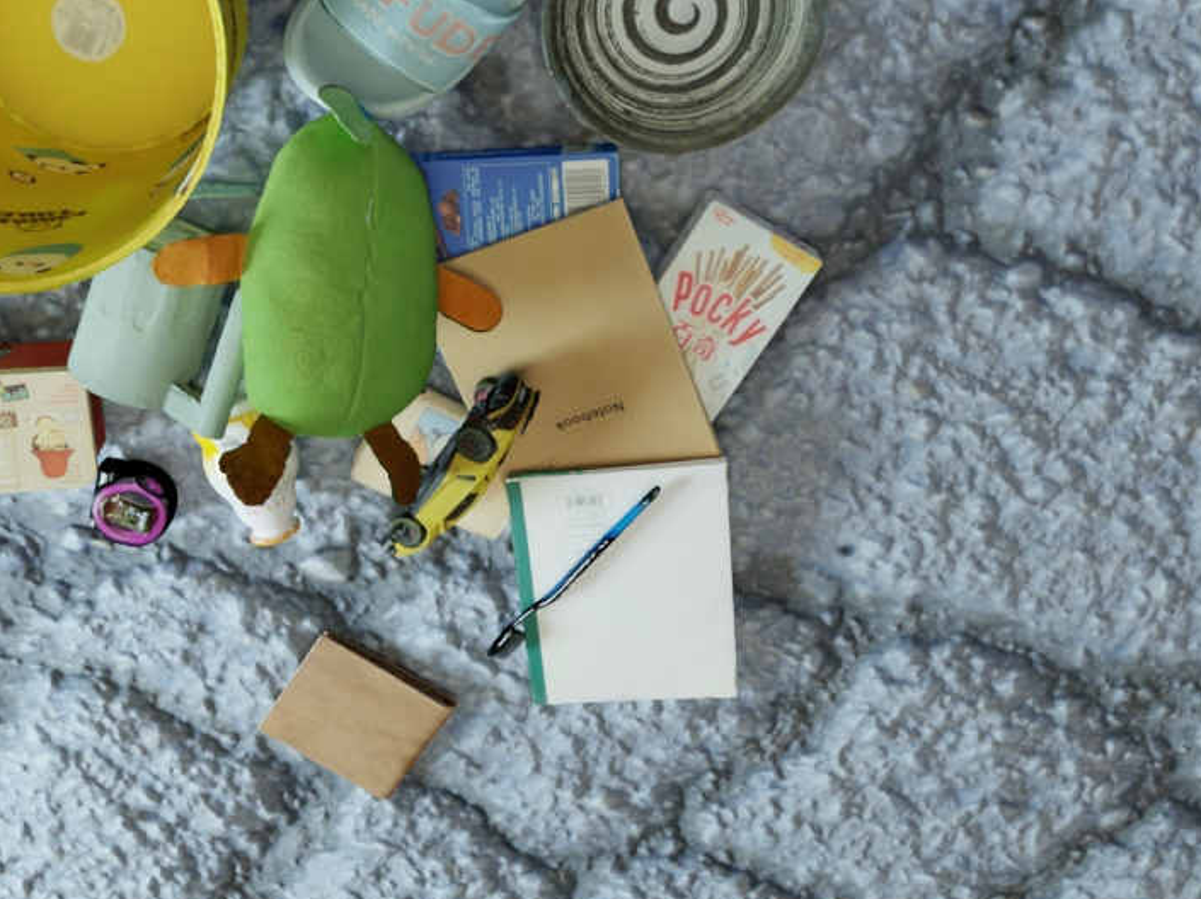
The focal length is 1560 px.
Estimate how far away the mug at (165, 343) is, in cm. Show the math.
Edges: (190, 224), (192, 431)
Physical size parallel to the image plane ≈ 13.1 cm
Size in pixels = √((192 − 190)² + (431 − 224)²) = 207 px
Distance = focal length × physical size ÷ size in pixels = 1560 × 13.1 ÷ 207 = 98.7 cm
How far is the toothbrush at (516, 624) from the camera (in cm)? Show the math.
Edges: (490, 657), (660, 487)
Physical size parallel to the image plane ≈ 16.4 cm
Size in pixels = √((660 − 490)² + (657 − 487)²) = 240 px
Distance = focal length × physical size ÷ size in pixels = 1560 × 16.4 ÷ 240 = 106.6 cm
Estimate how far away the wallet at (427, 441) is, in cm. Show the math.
Edges: (355, 453), (509, 519)
Physical size parallel to the image plane ≈ 11.5 cm
Size in pixels = √((509 − 355)² + (519 − 453)²) = 168 px
Distance = focal length × physical size ÷ size in pixels = 1560 × 11.5 ÷ 168 = 106.8 cm
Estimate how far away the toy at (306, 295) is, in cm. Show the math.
Edges: (242, 502), (468, 278)
Physical size parallel to the image plane ≈ 19.0 cm
Size in pixels = √((468 − 242)² + (502 − 278)²) = 318 px
Distance = focal length × physical size ÷ size in pixels = 1560 × 19.0 ÷ 318 = 93.2 cm
